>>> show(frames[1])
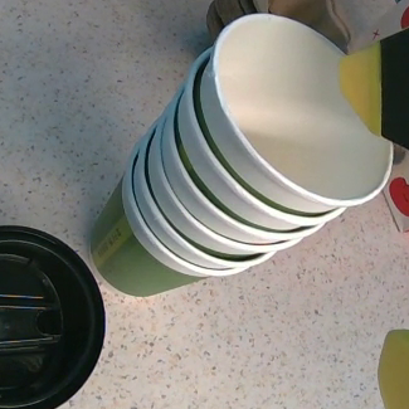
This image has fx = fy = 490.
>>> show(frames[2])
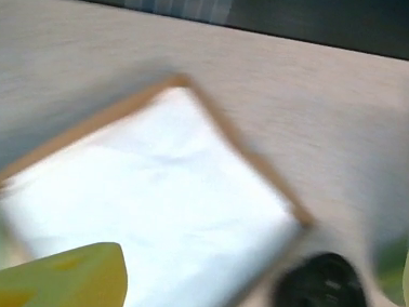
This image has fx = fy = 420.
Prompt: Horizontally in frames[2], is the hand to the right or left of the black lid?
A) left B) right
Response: A)

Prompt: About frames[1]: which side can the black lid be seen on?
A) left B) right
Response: A)

